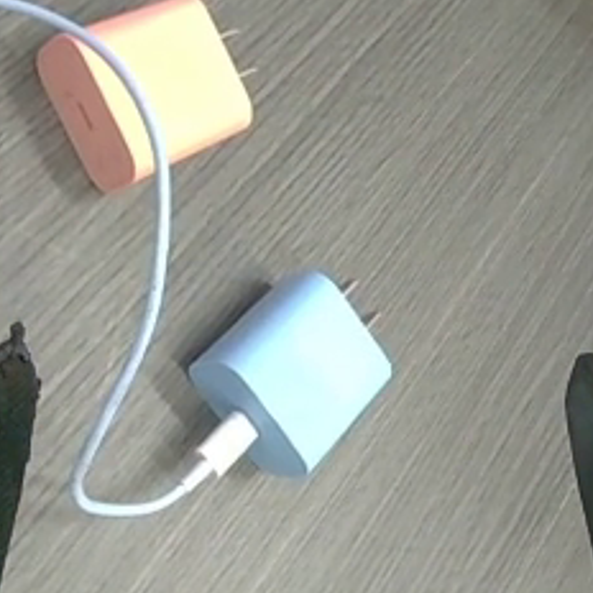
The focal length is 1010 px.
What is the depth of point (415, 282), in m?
0.34
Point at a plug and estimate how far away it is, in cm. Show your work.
Pixel: (297, 369)
Edge pixels: (206, 461), (357, 315)
Size in pixels = √((357 − 206)² + (461 − 315)²) = 210 px
Physical size ≈ 5.9 cm
Depth = focal length × physical size / size in pixels = 1010 × 5.9 / 210 = 28.4 cm
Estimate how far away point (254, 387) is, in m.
0.27
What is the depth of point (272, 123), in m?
0.32
